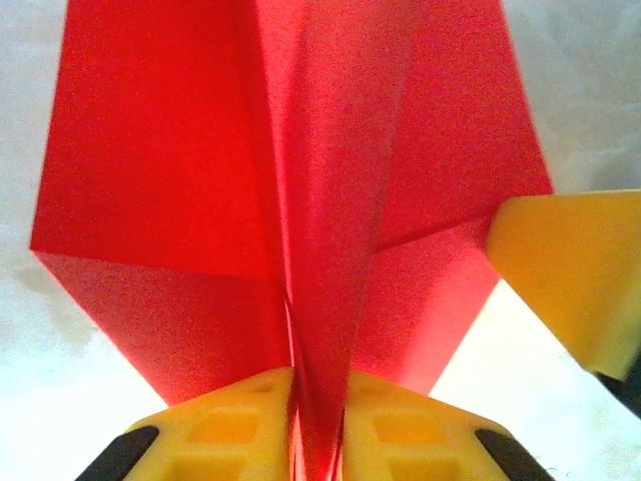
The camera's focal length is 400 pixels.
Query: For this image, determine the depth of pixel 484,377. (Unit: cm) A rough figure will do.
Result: About 13 centimetres
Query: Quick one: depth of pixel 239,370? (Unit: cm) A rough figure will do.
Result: About 10 centimetres
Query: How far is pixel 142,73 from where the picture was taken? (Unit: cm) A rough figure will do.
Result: About 8 centimetres
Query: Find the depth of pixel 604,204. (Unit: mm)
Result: About 67 millimetres
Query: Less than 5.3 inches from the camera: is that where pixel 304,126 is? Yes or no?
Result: Yes
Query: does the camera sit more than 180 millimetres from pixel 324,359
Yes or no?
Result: No
